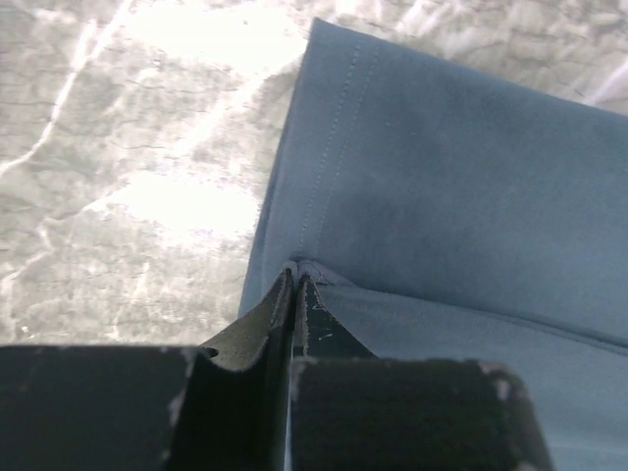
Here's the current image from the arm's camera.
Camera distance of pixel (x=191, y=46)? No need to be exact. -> Its depth is about 5 inches.
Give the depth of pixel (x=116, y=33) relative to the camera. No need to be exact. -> Estimated at 5 inches.
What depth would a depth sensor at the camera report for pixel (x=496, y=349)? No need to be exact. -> Approximately 7 inches.
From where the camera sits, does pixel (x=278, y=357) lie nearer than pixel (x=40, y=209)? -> Yes
